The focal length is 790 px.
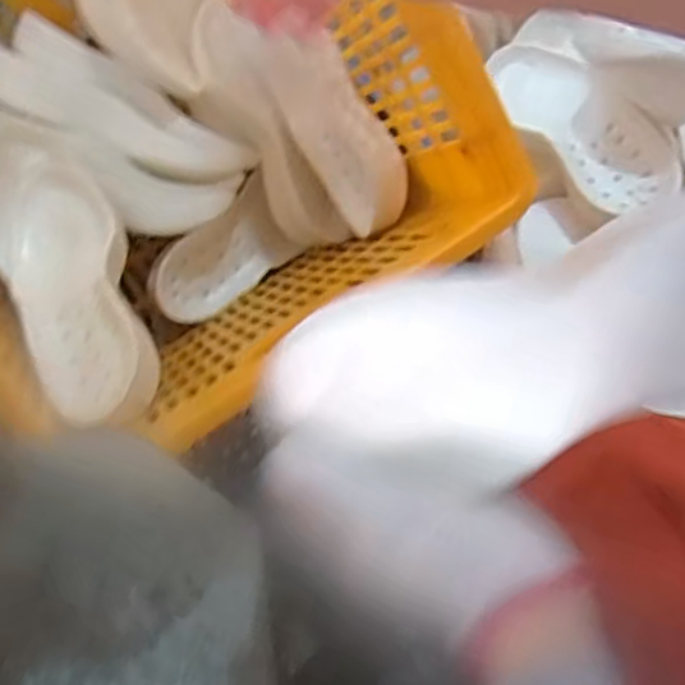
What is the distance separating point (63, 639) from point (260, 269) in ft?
1.582

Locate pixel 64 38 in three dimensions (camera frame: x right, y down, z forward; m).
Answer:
(-0.288, -0.312, 0.826)

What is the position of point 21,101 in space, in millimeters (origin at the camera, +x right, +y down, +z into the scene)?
(-332, -248, 822)

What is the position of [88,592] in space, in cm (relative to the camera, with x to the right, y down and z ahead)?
(-21.8, 21.5, 66.0)

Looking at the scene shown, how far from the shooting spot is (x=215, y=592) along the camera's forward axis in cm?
65.6

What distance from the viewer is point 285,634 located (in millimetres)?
1009

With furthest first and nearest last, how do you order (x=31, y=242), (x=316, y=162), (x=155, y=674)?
(x=316, y=162) > (x=31, y=242) > (x=155, y=674)

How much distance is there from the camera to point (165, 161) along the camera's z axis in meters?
0.844

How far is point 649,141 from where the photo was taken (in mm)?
796

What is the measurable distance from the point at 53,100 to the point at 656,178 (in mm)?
611

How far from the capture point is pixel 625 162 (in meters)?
0.812

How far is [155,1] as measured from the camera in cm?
87.9

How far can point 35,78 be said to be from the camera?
822 mm

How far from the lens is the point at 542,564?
362 millimetres

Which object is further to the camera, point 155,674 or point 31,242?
point 31,242

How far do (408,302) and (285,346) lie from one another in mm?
66

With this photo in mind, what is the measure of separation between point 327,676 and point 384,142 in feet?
2.184

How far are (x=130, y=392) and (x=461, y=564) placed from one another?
0.401m

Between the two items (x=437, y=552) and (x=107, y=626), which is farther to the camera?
(x=107, y=626)

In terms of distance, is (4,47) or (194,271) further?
(194,271)

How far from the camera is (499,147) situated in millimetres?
688

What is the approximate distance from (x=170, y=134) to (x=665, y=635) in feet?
2.200

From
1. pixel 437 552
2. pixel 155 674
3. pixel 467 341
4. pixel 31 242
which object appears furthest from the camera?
pixel 31 242
